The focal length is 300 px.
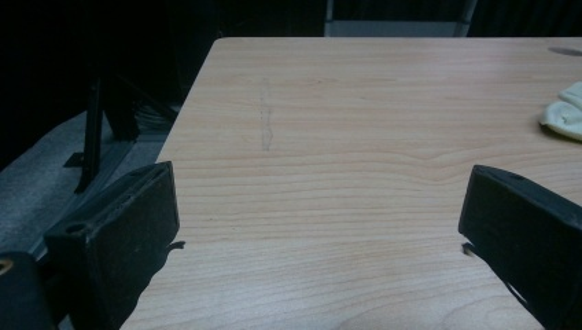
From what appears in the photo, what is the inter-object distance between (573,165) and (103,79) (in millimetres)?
1259

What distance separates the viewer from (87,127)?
106.1 cm

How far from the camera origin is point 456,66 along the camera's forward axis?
406 millimetres

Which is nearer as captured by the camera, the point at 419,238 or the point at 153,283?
the point at 153,283

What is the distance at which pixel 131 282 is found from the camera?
2.57 inches

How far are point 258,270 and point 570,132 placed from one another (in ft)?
0.932

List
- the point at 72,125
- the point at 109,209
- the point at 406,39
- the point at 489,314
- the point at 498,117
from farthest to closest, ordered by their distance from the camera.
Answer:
the point at 72,125 > the point at 406,39 > the point at 498,117 > the point at 489,314 > the point at 109,209

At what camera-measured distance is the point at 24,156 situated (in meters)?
1.152

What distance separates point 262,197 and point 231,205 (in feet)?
0.067

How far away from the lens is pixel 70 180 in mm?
1043

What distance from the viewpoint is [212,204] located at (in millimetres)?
186

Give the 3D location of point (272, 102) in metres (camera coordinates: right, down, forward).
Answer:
(-0.019, -0.064, 0.305)

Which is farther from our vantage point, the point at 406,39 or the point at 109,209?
the point at 406,39

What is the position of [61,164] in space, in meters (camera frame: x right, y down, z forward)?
(-0.870, -0.004, 1.117)

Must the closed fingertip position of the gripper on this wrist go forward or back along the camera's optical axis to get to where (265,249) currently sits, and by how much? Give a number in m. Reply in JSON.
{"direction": "forward", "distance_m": 0.046}

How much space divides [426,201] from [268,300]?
11.7 centimetres

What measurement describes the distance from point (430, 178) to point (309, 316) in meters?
0.132

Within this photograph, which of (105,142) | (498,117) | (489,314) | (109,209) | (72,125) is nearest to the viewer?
(109,209)

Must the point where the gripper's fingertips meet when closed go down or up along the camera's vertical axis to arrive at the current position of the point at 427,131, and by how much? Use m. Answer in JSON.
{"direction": "up", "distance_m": 0.037}

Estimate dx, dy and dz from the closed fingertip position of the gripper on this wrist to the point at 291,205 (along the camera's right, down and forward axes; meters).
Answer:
(-0.009, 0.017, 0.072)

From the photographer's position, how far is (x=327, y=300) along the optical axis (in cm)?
13.7

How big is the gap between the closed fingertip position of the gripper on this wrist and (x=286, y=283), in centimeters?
5.9

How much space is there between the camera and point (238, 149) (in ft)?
0.772

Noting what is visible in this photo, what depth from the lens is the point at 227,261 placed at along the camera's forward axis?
0.153 m

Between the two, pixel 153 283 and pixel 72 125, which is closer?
pixel 153 283

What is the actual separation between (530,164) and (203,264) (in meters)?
0.242

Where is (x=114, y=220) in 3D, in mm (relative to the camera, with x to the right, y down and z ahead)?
(-36, 11, 60)
